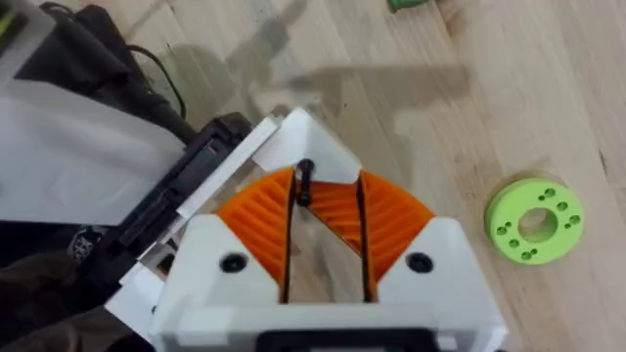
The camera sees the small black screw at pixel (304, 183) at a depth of 19.2 centimeters.
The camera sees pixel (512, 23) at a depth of 33.1 centimeters.
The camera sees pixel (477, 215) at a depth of 37.7 centimeters.
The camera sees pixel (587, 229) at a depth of 37.2 centimeters.
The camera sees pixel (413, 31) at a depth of 33.9 centimeters.
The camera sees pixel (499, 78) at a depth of 34.3 centimeters.
